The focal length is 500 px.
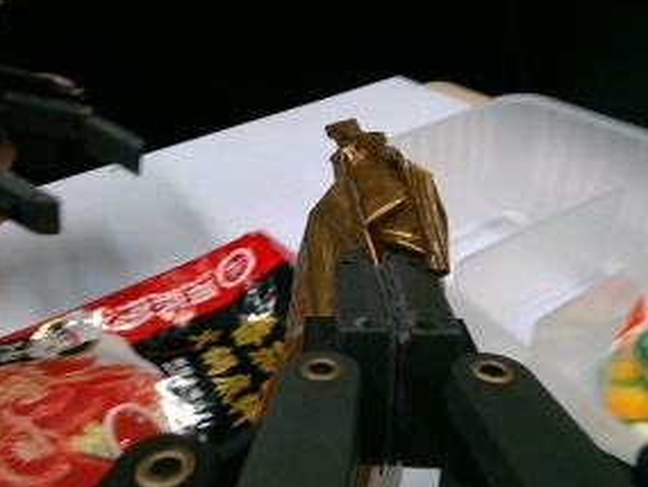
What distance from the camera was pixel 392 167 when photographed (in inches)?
5.87

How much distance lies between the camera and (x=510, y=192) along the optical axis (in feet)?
1.188

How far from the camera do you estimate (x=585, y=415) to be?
0.194 m

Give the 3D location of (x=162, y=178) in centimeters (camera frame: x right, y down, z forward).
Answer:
(-15.8, -6.3, 48.6)

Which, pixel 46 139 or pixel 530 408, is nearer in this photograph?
pixel 530 408

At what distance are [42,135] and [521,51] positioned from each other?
4.461 ft

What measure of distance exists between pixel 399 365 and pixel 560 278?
0.266 m

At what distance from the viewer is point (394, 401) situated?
0.079 metres

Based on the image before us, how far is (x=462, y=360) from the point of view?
0.073 metres

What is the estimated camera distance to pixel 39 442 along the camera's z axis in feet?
0.701

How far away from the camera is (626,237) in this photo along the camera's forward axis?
0.303 m

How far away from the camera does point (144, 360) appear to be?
10.31 inches

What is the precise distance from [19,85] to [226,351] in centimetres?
20.4

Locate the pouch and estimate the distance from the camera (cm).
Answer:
(371, 196), 13.5 cm

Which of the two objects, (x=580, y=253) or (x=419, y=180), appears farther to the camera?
(x=580, y=253)

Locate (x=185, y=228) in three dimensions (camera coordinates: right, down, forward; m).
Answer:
(-0.115, -0.012, 0.410)

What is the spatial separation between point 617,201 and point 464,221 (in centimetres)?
10.1

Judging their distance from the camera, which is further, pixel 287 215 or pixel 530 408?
pixel 287 215
